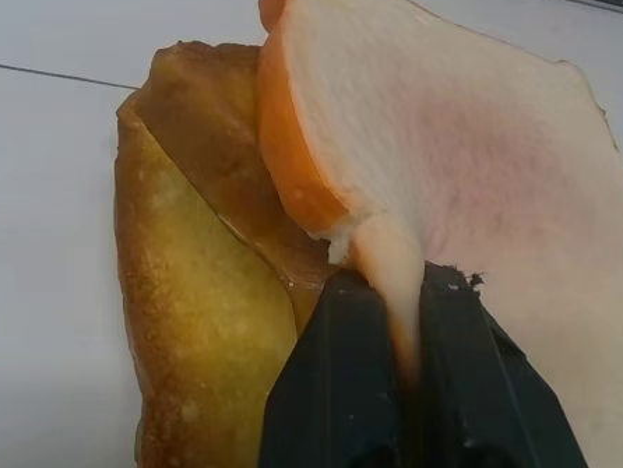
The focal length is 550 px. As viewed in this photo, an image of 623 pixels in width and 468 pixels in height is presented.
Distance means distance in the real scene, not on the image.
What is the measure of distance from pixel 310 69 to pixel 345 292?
0.167 feet

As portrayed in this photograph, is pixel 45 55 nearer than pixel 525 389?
No

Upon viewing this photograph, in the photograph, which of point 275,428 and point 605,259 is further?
point 605,259

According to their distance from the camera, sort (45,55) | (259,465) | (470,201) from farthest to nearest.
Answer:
1. (45,55)
2. (470,201)
3. (259,465)

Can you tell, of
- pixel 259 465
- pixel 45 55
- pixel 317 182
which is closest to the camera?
pixel 259 465

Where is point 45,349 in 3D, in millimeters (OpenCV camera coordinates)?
(-63, 28, 134)

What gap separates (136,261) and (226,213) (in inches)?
0.88

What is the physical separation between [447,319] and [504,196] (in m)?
0.06

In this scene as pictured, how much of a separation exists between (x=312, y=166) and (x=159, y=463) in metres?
0.06

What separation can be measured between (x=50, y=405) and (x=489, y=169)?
11.5 centimetres

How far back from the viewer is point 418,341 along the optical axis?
0.253 ft

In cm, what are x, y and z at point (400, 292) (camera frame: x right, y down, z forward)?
(1.3, 0.9, 8.0)

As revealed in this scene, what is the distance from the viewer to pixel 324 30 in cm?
12.0

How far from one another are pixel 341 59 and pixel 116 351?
0.09m

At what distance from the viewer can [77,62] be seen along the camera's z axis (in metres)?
0.19

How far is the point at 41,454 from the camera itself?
0.397 feet

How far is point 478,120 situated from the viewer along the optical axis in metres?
0.14

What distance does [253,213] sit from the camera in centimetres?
10.7

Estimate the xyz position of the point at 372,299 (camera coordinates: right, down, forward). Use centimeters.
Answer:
(0.9, 0.9, 7.6)

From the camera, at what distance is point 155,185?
12.0 centimetres

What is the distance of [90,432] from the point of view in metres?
0.13

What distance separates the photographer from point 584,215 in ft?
0.44

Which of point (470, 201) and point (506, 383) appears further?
point (470, 201)
